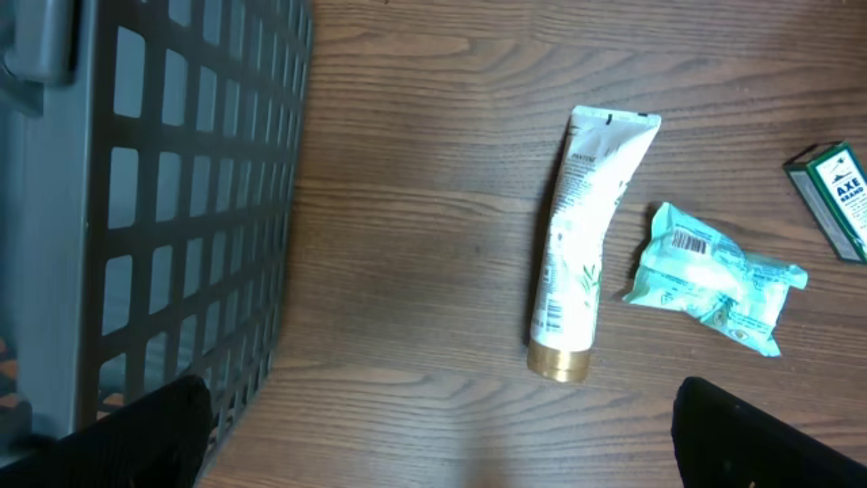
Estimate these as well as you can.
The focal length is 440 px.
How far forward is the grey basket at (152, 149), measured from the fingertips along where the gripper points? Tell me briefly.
80 mm ahead.
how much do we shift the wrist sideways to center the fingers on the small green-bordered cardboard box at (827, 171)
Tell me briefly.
It's 288 mm right.
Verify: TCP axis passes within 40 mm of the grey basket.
no
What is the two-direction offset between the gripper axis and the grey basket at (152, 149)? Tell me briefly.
You'd move 98 mm left and 35 mm up.
